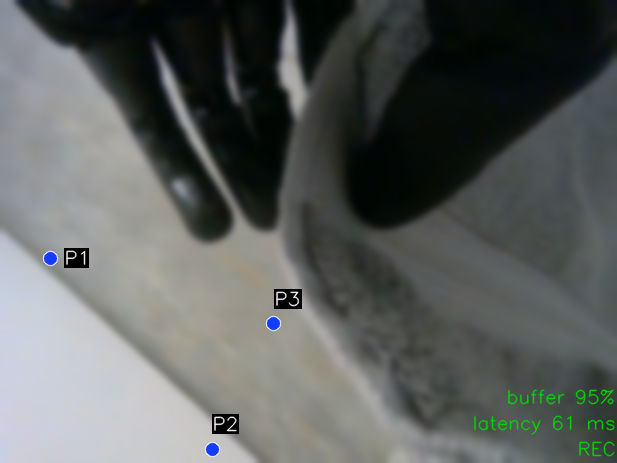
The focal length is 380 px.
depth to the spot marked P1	0.723 m
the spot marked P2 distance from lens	0.559 m
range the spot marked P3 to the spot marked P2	0.203 m
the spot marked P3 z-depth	0.588 m
